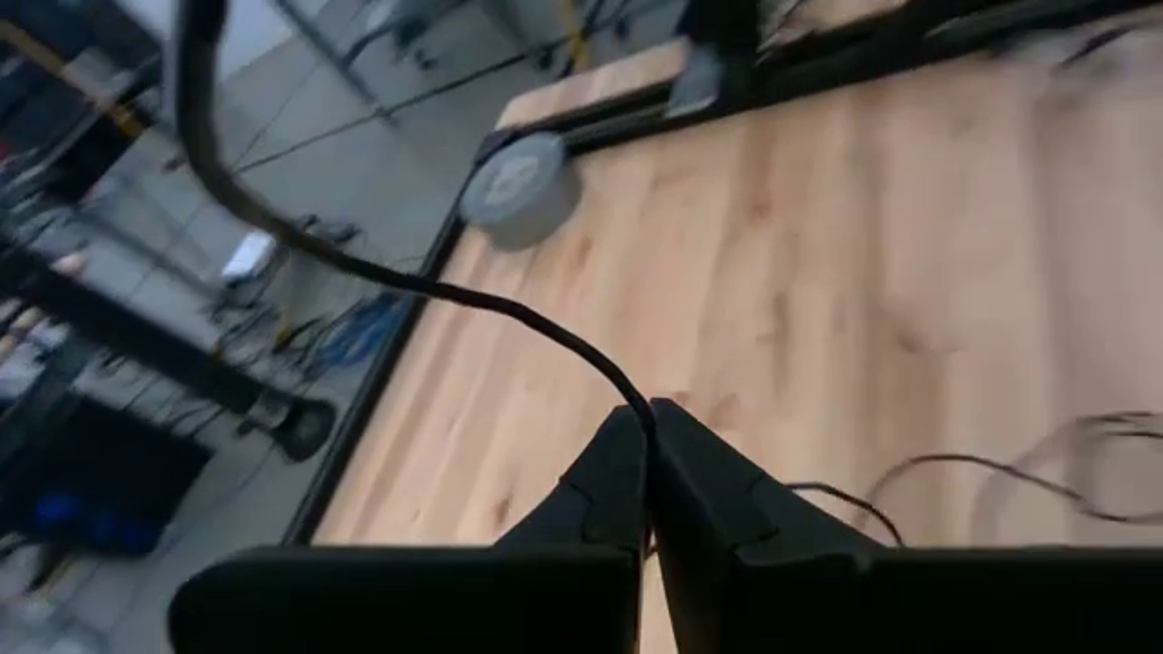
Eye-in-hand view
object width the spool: 12.5 cm
